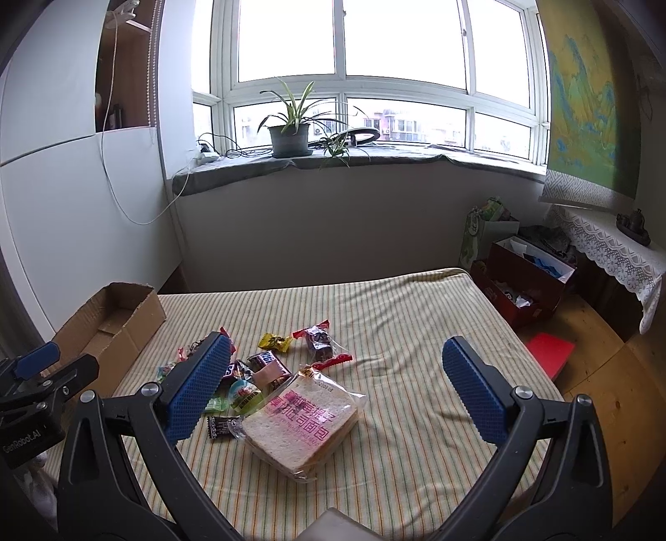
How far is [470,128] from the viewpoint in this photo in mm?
1393

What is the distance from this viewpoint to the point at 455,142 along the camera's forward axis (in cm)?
146.5

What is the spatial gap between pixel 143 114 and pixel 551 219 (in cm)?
168.4

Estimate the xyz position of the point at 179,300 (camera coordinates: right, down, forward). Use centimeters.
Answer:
(-30.5, 7.2, 43.5)

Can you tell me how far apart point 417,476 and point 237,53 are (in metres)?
1.828

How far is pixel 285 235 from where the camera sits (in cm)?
85.3

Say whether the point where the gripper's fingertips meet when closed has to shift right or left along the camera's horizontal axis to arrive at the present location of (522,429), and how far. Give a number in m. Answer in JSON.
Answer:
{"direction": "right", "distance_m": 0.050}

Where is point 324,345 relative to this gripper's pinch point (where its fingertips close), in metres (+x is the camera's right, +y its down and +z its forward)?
(-0.015, 0.065, 0.181)

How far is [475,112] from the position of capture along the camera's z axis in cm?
134.3

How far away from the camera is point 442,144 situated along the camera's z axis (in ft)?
4.819

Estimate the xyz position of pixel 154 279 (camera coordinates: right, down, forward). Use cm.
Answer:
(-58.0, 5.1, 67.8)

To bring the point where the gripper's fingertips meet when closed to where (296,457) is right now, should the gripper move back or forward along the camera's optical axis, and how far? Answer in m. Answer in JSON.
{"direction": "forward", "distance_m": 0.050}

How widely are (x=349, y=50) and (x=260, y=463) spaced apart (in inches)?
69.96

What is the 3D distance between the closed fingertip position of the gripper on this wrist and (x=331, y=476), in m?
0.176

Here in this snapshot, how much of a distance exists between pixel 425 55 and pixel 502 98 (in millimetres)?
660

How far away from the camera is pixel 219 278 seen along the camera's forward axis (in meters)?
0.917

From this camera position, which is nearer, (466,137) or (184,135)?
(184,135)

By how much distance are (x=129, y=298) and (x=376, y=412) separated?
1.594 ft

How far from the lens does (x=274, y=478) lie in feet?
0.586

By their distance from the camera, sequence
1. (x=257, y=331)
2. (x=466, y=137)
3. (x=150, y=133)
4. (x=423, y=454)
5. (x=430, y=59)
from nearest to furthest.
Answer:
(x=423, y=454) → (x=257, y=331) → (x=150, y=133) → (x=430, y=59) → (x=466, y=137)

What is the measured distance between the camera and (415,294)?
436 millimetres

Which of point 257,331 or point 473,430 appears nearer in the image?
point 473,430

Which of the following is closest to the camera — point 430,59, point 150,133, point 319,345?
point 319,345

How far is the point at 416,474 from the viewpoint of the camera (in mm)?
176

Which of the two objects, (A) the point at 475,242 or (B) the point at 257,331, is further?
(A) the point at 475,242

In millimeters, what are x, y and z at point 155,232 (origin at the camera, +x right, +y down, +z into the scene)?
(-590, -103, 694)

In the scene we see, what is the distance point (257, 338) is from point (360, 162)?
0.622 metres
